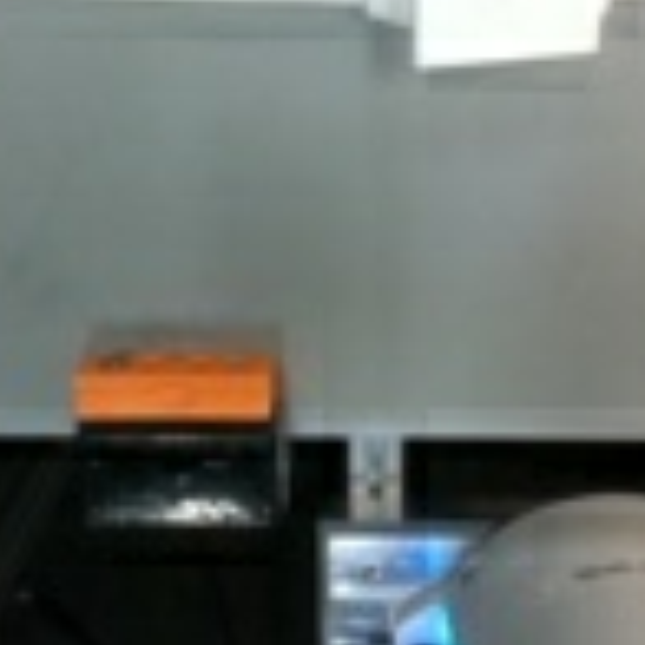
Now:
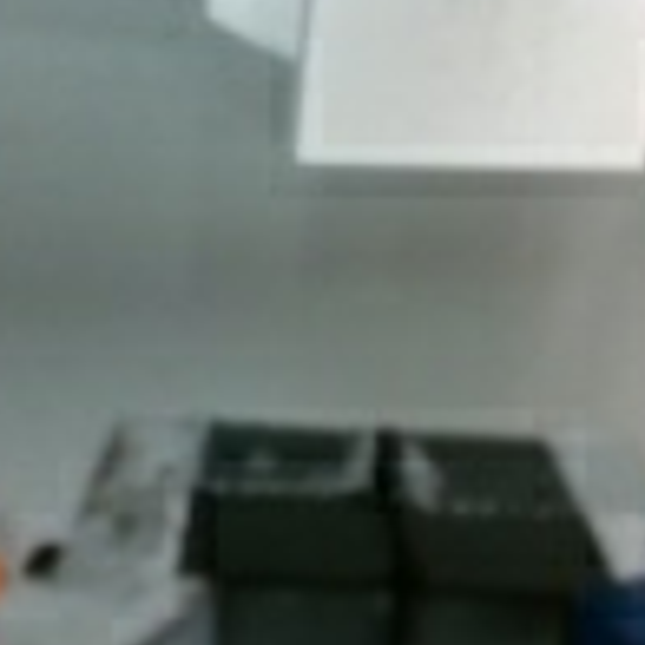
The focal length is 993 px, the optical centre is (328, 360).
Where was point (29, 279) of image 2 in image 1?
[286, 174]
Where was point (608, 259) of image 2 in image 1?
[605, 118]
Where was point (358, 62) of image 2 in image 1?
[443, 14]
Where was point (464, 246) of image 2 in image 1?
[520, 122]
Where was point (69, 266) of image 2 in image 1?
[306, 164]
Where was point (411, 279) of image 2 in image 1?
[492, 146]
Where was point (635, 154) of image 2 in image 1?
[589, 39]
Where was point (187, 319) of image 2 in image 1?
[370, 187]
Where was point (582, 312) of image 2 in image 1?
[595, 152]
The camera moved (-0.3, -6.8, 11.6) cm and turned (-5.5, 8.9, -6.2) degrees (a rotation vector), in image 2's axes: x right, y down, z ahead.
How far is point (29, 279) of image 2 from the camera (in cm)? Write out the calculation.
Same point in image 1: (286, 174)
Lens distortion: small
With the camera's turn undone = (286, 174) rotated by (5.5, -8.9, 6.2) degrees = (153, 57)
Disparity in y = 57 - 279 = -222 px
Pixels from centre = 57 - 360 = -303 px
Depth = (focal length * move down - pixels from centre * move ahead) / disparity = (993 * (-6.8) - (-303) * 11.6) / (-222) = (-6752.4 - (-3514.8)) / (-222) = -3237.6 / (-222) = 14.6 cm
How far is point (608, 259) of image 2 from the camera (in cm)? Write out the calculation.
Same point in image 1: (605, 118)
Lens distortion: small
With the camera's turn undone = (605, 118) rotated by (5.5, -8.9, 6.2) degrees = (479, 47)
Disparity in y = 47 - 259 = -212 px
Pixels from centre = 47 - 360 = -313 px
Depth = (focal length * move down - pixels from centre * move ahead) / disparity = (993 * (-6.8) - (-313) * 11.6) / (-212) = (-6752.4 - (-3630.8)) / (-212) = -3121.6 / (-212) = 14.7 cm
